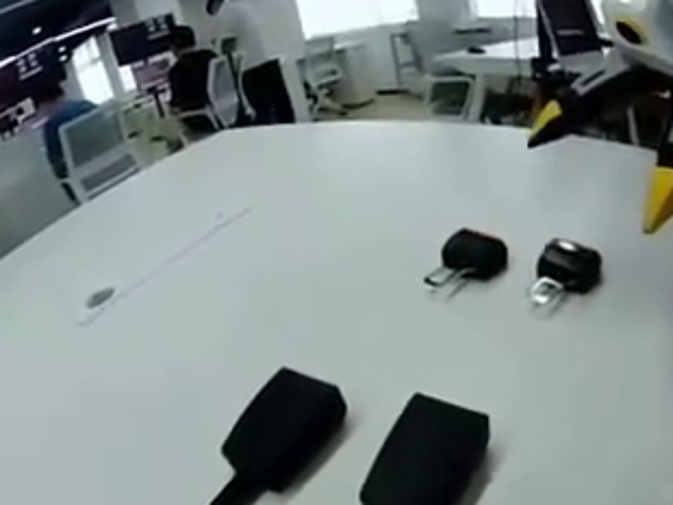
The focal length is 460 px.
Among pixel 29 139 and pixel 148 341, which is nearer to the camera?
pixel 148 341

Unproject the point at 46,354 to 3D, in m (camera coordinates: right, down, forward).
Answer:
(-0.325, 0.101, 0.431)

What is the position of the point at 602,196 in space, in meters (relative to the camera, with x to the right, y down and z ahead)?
(0.328, -0.083, 0.502)

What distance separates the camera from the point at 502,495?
0.218 metres

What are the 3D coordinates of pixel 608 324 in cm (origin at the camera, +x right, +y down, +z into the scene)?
(21.7, 4.8, 31.6)

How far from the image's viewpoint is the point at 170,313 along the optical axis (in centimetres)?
44.8

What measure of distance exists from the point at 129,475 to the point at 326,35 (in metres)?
5.505

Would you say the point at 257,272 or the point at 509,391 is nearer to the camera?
the point at 509,391

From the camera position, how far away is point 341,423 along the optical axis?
0.286 metres

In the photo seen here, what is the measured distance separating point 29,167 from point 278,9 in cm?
502.2

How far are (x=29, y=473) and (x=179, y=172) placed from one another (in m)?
0.753

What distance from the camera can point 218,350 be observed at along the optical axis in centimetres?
37.8

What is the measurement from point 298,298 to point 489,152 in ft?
1.418

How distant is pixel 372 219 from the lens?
53.7 cm

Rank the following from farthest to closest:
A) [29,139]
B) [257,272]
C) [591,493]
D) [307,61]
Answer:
1. [307,61]
2. [29,139]
3. [257,272]
4. [591,493]

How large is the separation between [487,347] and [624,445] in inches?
4.95

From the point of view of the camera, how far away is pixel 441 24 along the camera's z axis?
4.254 metres

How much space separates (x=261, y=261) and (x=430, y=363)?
0.810 ft

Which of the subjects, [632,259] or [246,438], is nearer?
[246,438]

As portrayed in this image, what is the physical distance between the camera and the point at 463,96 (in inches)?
91.29

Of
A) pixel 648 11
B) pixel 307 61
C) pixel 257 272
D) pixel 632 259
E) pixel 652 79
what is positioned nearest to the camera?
pixel 648 11

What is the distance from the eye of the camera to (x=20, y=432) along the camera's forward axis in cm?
32.6

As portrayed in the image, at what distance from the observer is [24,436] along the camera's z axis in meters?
0.321
